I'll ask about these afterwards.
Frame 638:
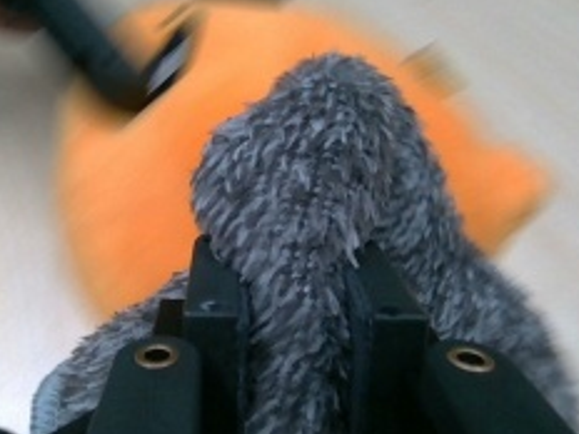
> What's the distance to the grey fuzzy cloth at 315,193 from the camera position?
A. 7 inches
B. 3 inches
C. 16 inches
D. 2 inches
B.
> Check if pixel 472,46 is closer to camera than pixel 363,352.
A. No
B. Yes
A.
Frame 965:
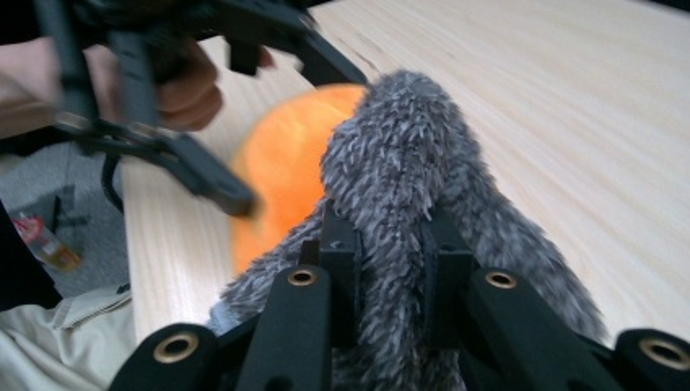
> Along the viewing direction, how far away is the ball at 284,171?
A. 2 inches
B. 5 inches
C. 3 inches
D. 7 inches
B.
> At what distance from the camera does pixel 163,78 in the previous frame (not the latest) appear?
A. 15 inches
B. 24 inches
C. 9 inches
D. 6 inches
D.
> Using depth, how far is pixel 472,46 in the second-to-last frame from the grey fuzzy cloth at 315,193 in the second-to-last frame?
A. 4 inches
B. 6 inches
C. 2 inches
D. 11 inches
D.
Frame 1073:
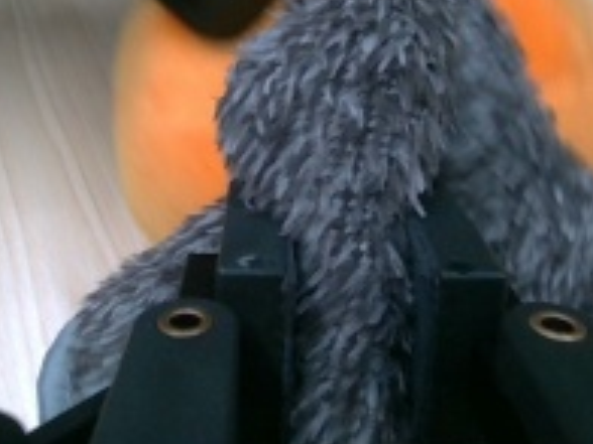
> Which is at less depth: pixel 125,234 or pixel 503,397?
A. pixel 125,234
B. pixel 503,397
B.
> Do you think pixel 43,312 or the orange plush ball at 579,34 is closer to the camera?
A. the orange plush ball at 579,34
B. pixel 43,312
A.
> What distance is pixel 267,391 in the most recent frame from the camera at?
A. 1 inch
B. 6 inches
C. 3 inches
C.
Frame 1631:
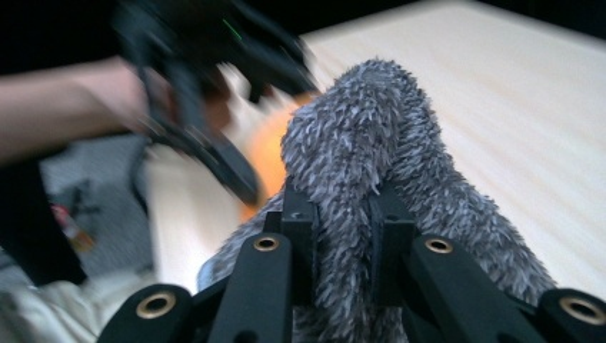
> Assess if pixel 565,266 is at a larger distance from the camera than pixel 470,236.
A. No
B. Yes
B.
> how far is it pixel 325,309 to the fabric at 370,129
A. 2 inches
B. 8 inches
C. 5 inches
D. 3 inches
A.
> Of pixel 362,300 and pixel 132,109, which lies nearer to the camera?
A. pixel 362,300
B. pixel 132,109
A.
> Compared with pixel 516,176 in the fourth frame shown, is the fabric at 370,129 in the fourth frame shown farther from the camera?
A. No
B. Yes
A.
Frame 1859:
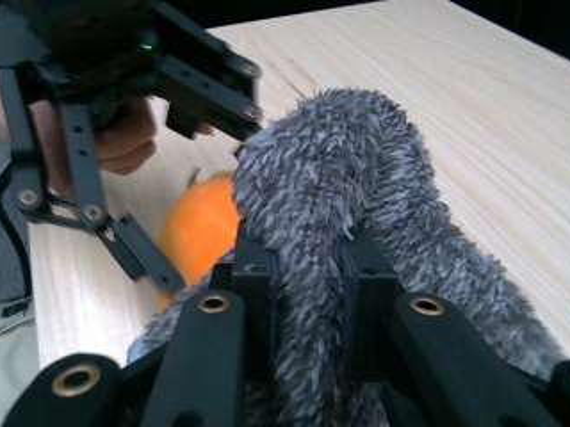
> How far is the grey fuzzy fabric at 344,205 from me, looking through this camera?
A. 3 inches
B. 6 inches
A.
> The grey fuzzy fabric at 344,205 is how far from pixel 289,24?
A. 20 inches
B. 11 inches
A.
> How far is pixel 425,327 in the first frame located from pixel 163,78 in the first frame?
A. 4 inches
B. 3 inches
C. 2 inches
A.
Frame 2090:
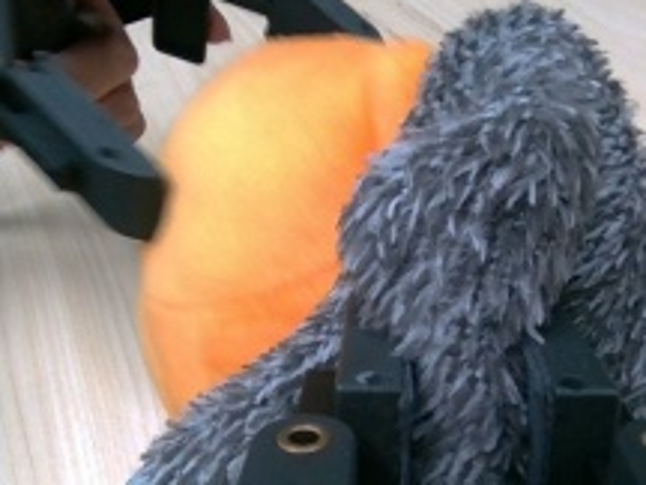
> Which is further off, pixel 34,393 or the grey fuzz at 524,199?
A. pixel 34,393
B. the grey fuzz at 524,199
A.
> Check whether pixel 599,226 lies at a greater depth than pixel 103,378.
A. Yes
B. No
B.
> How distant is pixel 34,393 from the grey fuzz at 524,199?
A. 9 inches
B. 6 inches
A.
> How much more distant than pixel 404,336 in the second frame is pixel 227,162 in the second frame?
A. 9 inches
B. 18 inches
A.
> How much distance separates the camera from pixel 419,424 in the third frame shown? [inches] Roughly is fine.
3 inches
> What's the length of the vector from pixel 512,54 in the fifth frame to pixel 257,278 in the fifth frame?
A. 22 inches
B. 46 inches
A.
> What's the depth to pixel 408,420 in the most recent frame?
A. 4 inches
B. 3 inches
B.
